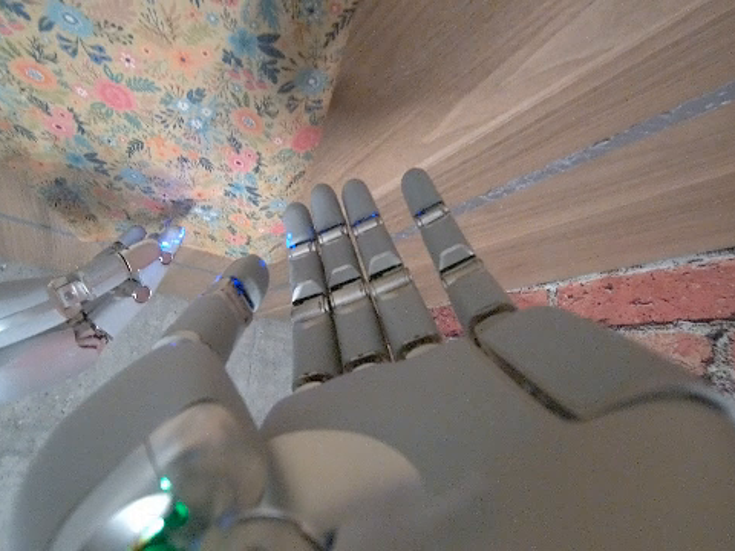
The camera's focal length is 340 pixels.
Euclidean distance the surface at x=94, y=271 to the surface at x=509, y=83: 0.271 meters.
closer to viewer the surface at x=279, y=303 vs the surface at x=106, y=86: The surface at x=106, y=86.
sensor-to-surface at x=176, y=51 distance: 0.162 meters.
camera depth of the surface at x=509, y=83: 0.219 meters.
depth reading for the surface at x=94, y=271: 0.188 meters.
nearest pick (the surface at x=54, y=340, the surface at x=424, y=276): The surface at x=54, y=340.
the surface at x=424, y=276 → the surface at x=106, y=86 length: 0.436 meters.
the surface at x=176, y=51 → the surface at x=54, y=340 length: 0.173 meters.
